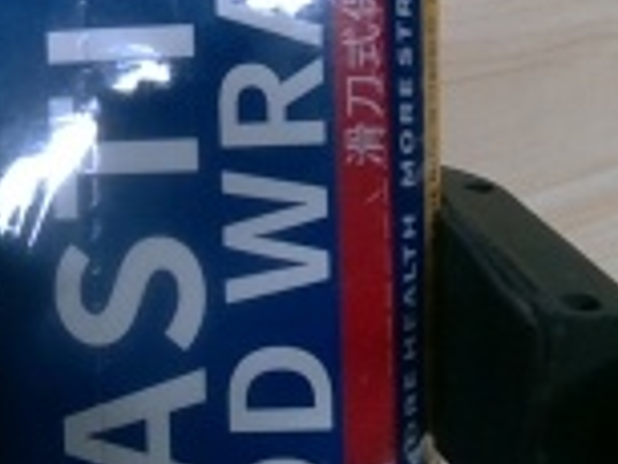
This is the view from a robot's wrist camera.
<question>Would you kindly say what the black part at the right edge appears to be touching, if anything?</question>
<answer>The edge of the blue package</answer>
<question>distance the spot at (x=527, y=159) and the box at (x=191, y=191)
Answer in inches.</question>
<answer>5.3</answer>
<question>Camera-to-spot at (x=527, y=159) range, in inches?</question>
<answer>8.1</answer>
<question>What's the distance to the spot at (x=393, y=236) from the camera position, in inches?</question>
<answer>3.5</answer>
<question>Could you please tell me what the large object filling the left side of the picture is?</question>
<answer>It is a shiny blue package with large white lettering and a red stripe, which looks like a box of plastic food wrap.</answer>
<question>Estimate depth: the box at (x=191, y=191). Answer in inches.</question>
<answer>3.3</answer>
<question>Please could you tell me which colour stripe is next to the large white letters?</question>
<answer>The red stripe</answer>
